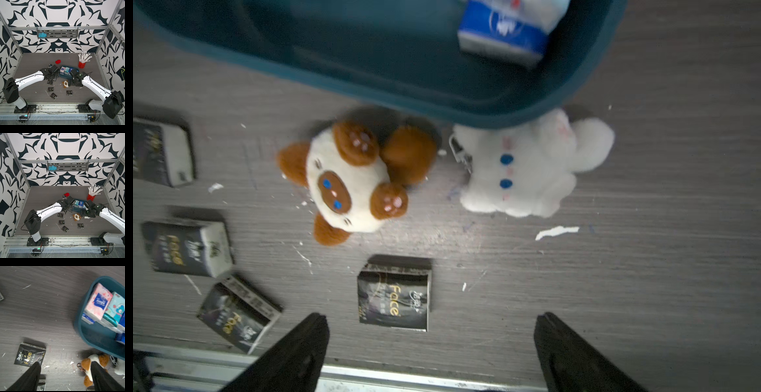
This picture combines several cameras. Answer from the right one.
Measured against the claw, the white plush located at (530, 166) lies right.
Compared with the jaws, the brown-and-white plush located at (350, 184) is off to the left.
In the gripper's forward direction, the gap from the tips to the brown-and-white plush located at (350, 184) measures 7.7 centimeters.
